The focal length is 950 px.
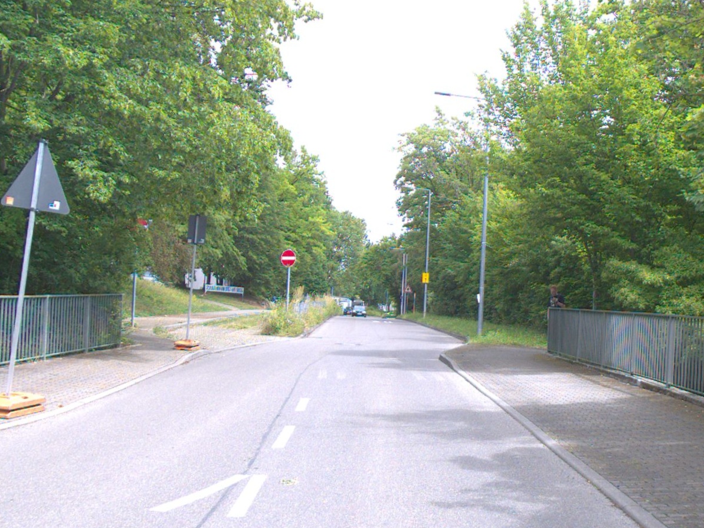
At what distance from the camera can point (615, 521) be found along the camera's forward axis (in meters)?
6.40

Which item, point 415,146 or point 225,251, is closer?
point 415,146

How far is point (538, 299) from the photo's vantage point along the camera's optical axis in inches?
1341

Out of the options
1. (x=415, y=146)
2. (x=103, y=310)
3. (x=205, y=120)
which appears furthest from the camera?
(x=415, y=146)

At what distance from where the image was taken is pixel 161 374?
1732cm

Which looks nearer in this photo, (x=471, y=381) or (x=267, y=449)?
(x=267, y=449)

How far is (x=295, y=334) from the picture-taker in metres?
31.9

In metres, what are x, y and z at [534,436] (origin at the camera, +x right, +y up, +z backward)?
(2.04, -1.83, -10.48)

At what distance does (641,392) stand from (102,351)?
11.0 metres

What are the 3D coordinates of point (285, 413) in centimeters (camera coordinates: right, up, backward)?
(-85, -184, -1236)

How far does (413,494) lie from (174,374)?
1069cm

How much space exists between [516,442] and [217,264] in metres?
69.6

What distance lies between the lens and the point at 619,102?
61.7 feet

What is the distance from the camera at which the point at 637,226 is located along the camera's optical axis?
19.7 m

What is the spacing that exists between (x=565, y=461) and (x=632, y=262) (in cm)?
1035

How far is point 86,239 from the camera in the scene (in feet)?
64.8

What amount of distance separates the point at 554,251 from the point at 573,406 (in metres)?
19.2

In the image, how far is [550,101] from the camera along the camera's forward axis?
19.1 metres

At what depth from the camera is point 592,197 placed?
21.3 metres

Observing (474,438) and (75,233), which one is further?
(75,233)

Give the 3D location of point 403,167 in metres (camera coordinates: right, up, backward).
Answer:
(3.37, 5.98, -62.00)

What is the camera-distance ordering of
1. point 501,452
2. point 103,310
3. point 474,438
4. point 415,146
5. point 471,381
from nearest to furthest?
point 501,452, point 474,438, point 471,381, point 103,310, point 415,146

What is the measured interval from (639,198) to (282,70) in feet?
26.3
